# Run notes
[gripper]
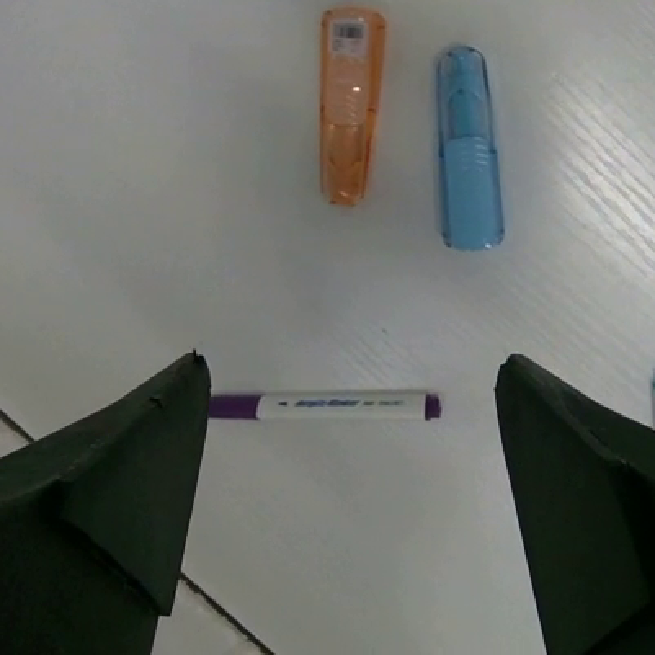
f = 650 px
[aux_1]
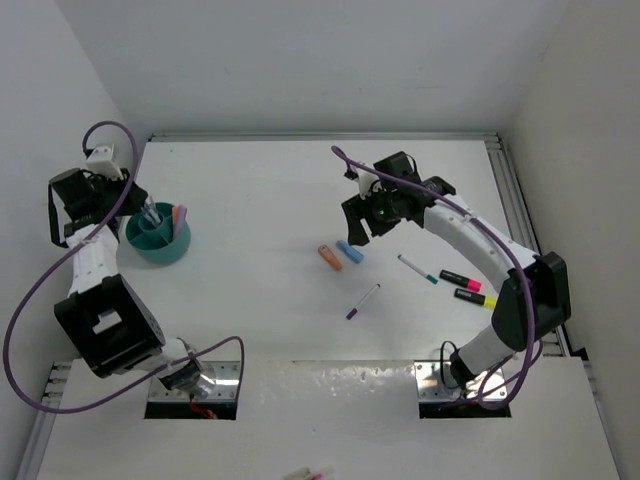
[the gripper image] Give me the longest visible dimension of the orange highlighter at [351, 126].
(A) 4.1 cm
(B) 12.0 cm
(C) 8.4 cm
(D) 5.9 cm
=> C
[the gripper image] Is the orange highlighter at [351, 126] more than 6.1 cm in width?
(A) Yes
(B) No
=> B
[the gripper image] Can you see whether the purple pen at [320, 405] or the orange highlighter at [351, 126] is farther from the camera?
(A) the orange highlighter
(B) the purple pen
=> B
